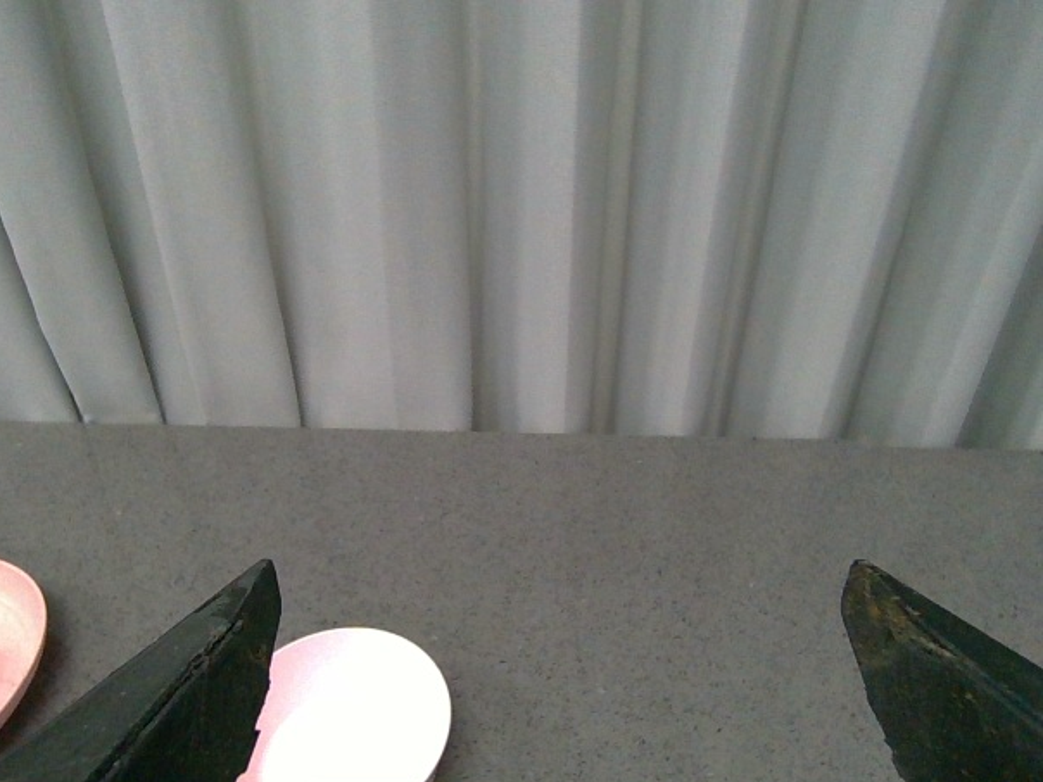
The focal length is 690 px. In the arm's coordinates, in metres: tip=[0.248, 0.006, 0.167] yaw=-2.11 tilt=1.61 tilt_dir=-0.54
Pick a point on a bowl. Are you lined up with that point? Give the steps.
Bowl: pixel (353, 725)
Going straight down, the gripper lands: below the picture
Offset right in the picture: about -0.097 m
Offset up in the picture: about 0.196 m
Picture right, in the arm's axes = (cos(yaw), sin(yaw)) = (cos(-2.11), sin(-2.11)) = (-0.513, -0.858)
Picture up, in the arm's axes = (-sin(yaw), cos(yaw)) = (0.858, -0.513)
Move = offset right * picture right + offset up * picture up = -0.097 * (-0.513, -0.858) + 0.196 * (0.858, -0.513) = (0.218, -0.017) m
Goal = tip + move = (0.248, 0.006) + (0.218, -0.017) = (0.466, -0.011) m
Length of the move = sqrt(0.218^2 + (-0.017)^2) = 0.219 m
Lined up (within 0.02 m)? 0.219 >= 0.02, so no
